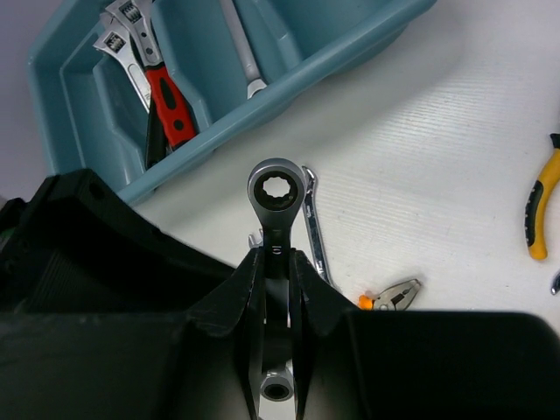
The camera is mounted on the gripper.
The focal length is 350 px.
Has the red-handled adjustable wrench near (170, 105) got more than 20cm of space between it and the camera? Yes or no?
yes
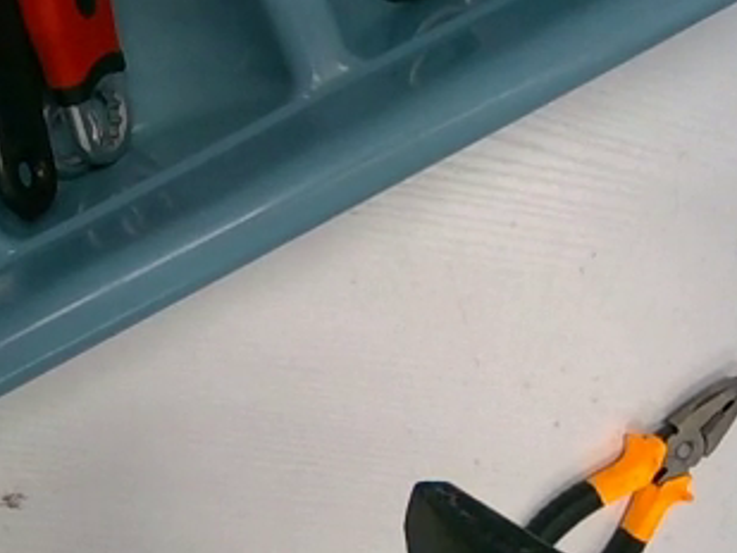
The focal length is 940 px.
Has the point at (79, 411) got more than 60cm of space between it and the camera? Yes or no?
no
